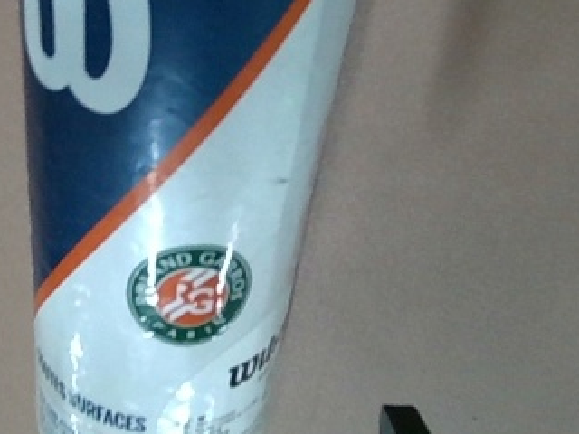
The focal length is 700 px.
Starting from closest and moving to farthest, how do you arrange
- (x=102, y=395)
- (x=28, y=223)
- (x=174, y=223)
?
1. (x=174, y=223)
2. (x=102, y=395)
3. (x=28, y=223)

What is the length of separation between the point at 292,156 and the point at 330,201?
8.0 cm

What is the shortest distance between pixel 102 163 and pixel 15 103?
9.5 cm

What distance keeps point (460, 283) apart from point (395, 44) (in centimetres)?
8.8

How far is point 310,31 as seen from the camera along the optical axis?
132 millimetres

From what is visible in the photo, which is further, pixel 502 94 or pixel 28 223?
pixel 28 223

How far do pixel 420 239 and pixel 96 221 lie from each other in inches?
4.75

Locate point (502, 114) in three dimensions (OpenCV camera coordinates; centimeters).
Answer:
(6.1, -3.0, 20.8)

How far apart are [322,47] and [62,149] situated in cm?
5.7

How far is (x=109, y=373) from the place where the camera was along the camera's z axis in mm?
173

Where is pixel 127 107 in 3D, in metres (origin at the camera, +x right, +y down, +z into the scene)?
(-0.031, -0.021, 0.130)

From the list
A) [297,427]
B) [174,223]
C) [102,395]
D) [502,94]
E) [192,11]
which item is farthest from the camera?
[297,427]

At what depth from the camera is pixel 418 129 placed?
8.35 inches

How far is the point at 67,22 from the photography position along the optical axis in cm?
12.5

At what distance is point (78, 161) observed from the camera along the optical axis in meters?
0.141

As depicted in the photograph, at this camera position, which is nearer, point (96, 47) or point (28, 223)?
point (96, 47)

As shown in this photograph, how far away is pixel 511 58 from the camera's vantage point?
0.649ft

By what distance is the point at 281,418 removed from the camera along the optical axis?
0.947 feet

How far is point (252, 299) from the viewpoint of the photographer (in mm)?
168

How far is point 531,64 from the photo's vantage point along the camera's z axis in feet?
0.650

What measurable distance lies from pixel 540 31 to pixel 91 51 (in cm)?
12.5

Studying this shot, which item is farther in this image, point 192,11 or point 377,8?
point 377,8

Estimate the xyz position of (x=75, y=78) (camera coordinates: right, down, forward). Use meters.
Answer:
(-0.041, -0.027, 0.130)
